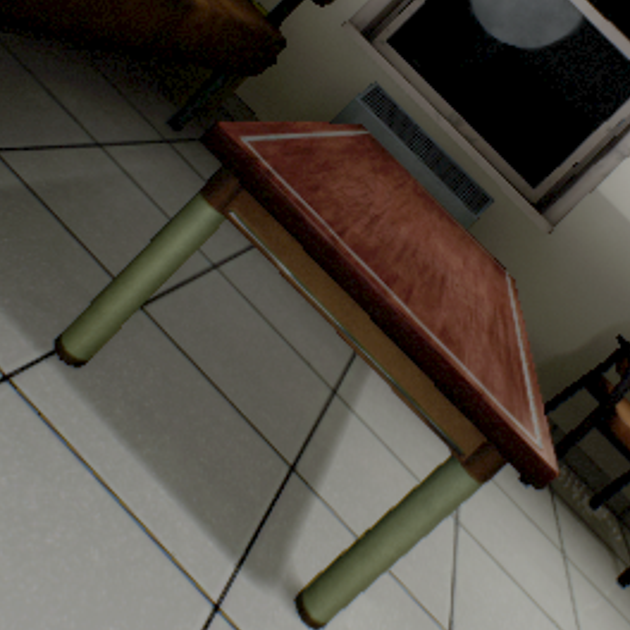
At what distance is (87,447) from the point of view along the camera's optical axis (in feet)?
4.46

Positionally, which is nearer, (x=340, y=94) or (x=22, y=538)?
(x=22, y=538)

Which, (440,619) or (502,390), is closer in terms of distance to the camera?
(502,390)

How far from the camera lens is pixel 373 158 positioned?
2299mm

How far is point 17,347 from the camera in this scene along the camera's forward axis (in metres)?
1.40

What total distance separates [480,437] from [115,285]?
693 millimetres

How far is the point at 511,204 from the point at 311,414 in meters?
1.86

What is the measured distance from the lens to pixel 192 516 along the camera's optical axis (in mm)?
1444

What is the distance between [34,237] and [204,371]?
47 centimetres

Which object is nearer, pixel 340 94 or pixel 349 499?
pixel 349 499

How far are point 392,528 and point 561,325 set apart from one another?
2.43m

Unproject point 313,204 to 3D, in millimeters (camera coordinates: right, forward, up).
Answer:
(1, 1332, 201)

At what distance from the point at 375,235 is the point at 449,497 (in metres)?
0.50

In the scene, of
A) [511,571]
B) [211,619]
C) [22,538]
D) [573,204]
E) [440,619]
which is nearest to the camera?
[22,538]

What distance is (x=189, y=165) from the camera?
2724mm

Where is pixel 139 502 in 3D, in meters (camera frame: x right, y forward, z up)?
(-0.28, 1.37, -0.29)

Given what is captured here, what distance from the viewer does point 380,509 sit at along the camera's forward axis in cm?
200

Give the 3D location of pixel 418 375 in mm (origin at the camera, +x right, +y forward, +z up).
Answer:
(181, 1335, -93)

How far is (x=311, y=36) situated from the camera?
11.5 ft

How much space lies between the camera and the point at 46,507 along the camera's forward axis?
47.8 inches

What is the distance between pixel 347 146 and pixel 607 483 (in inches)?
94.7

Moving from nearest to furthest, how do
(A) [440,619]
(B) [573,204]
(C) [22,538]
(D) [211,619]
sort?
(C) [22,538] → (D) [211,619] → (A) [440,619] → (B) [573,204]

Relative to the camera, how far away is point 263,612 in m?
1.42
